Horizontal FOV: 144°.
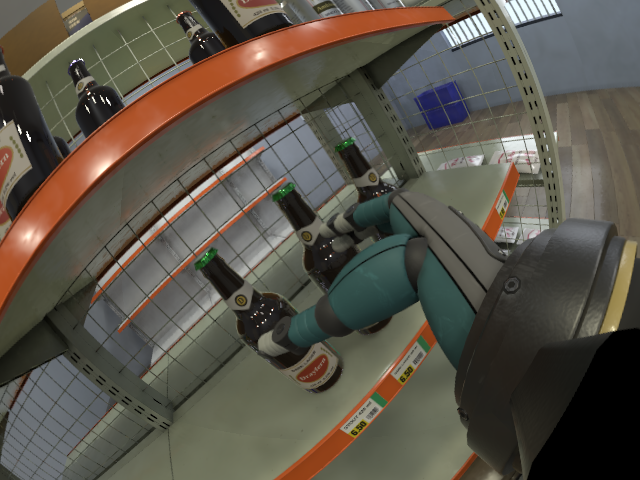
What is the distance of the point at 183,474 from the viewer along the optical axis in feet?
0.79

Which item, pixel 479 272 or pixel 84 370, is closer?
pixel 479 272

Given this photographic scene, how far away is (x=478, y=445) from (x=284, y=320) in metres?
0.10

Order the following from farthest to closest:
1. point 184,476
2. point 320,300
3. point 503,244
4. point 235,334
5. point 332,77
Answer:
1. point 503,244
2. point 235,334
3. point 332,77
4. point 184,476
5. point 320,300

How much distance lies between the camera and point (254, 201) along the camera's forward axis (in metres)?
2.44

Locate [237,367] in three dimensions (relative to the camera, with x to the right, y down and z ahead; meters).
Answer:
(-0.156, 0.241, 0.422)

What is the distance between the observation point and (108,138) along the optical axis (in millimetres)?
114

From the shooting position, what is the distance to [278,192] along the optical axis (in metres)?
0.25

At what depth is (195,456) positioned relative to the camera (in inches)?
10.62

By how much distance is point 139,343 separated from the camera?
2.25m

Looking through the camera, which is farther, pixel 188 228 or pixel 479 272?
pixel 188 228

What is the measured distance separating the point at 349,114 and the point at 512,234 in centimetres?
313.7

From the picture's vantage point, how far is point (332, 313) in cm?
9.1

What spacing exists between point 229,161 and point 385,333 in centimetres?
66.2

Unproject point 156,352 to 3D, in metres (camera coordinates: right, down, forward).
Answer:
(-1.700, 1.170, 2.089)

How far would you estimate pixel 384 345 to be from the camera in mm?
296

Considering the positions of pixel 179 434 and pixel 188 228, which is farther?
pixel 188 228

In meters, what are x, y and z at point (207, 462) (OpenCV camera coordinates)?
(-0.170, 0.335, 0.252)

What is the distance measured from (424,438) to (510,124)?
9.080 ft

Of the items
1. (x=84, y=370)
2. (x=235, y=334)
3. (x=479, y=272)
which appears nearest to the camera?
(x=479, y=272)

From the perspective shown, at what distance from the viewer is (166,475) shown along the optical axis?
0.25 metres

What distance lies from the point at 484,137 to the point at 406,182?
6.959ft

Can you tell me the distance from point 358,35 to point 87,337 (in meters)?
0.64
